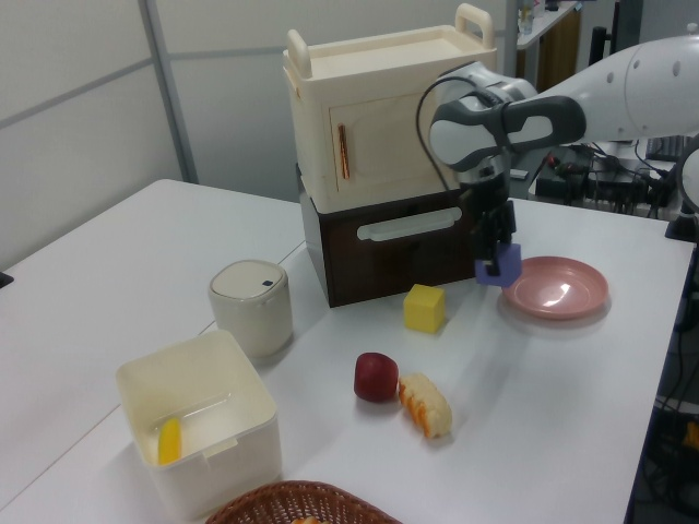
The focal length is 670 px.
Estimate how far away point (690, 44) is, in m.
0.70
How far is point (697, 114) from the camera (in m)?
0.70
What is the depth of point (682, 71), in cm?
69.1
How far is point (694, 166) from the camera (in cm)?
64.7
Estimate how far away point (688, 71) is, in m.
0.69
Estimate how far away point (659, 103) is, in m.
0.72
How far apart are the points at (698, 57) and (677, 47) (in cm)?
3.2
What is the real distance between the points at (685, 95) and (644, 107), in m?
0.05
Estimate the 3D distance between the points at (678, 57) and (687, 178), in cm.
13.8
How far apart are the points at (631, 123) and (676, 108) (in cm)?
5.9
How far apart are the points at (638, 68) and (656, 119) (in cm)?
6.0
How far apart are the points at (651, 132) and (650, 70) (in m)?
0.07
